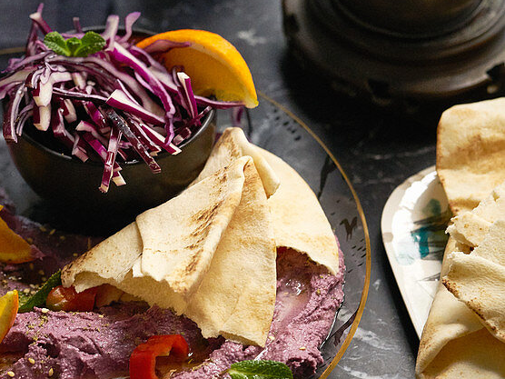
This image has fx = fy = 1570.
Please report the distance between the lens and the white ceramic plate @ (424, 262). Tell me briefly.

Approximately 678 mm.

